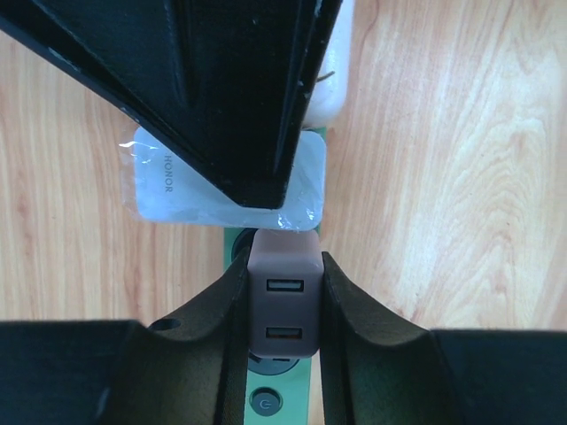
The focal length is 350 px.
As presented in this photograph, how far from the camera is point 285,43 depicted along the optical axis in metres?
0.06

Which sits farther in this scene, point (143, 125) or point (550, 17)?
point (550, 17)

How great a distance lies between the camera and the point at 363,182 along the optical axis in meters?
0.18

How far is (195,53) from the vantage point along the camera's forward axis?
61mm

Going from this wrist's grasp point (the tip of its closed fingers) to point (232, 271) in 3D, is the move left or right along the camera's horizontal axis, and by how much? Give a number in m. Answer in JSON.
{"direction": "left", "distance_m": 0.018}

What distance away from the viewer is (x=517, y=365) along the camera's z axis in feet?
0.10

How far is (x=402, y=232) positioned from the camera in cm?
18.2

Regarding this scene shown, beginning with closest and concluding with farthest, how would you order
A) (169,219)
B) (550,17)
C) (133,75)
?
1. (133,75)
2. (169,219)
3. (550,17)

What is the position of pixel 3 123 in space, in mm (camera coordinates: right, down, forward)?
(-168, -54, 201)

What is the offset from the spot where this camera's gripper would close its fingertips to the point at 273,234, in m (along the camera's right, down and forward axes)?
(-0.005, -0.013, -0.021)

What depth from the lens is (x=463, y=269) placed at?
181mm

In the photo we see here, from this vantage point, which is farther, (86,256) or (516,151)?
(86,256)

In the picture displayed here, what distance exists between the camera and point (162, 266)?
207 millimetres

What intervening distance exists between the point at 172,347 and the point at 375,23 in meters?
0.17

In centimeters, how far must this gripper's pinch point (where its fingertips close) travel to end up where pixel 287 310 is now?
3.6

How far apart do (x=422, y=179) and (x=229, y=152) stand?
126 mm

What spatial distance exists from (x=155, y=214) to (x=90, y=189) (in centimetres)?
12.6

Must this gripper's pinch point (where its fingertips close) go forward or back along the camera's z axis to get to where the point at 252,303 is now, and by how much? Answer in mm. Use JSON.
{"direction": "back", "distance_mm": 36}

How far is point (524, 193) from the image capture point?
16.9 centimetres

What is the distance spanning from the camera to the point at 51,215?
0.21 metres

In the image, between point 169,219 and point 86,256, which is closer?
point 169,219

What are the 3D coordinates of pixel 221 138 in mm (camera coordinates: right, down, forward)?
(-15, -17, 75)

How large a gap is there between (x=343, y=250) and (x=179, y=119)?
13.4 centimetres

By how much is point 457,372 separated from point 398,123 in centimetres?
15.6

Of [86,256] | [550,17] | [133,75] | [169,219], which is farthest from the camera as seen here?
[86,256]

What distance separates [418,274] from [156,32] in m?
0.17

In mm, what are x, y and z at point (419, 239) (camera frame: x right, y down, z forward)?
(68, 13, 181)
